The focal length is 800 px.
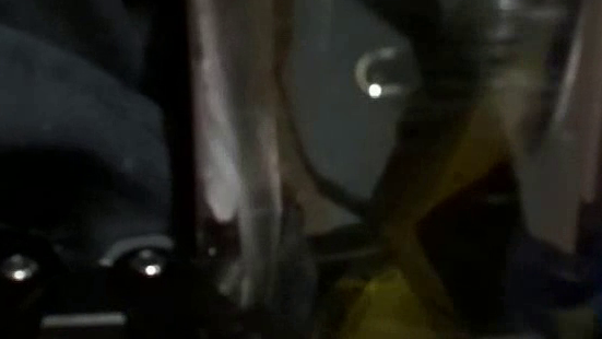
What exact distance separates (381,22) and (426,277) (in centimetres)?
4.1

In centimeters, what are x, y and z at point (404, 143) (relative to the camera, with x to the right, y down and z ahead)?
(1.6, -0.4, 12.4)

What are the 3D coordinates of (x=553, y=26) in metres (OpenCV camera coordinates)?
(0.036, -0.021, 0.118)

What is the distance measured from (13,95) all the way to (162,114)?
2.7 centimetres

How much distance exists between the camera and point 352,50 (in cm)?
12.0

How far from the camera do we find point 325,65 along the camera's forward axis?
4.74 inches

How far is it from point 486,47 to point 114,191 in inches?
2.50

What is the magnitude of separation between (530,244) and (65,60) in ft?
0.257

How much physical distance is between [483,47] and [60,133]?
0.214 feet

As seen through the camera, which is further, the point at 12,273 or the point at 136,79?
the point at 136,79

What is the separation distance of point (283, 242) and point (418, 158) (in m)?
0.025

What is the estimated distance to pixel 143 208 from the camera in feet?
0.444

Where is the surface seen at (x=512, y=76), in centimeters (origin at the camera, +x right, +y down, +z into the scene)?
(3.1, -1.4, 12.0)

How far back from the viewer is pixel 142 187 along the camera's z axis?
5.19 inches

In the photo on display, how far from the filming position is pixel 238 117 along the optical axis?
123 mm

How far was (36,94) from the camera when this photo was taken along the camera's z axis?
12.0 centimetres

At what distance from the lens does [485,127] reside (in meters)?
0.123

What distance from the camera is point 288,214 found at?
12.7 centimetres

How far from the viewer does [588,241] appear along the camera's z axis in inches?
5.08

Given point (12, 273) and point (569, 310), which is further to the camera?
point (569, 310)

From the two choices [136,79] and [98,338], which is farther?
[136,79]
